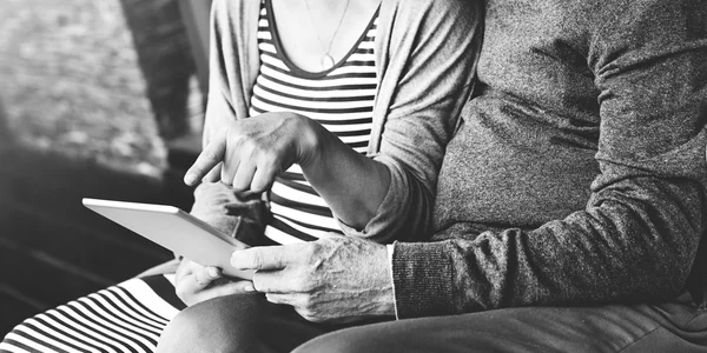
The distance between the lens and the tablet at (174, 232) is 1240 millimetres.
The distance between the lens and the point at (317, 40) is 1455 millimetres.
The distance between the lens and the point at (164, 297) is 1460 millimetres.
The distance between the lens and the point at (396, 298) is 1202 millimetres.
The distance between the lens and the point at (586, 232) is 1211 millimetres.
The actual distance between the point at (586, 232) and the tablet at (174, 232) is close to 447 millimetres.
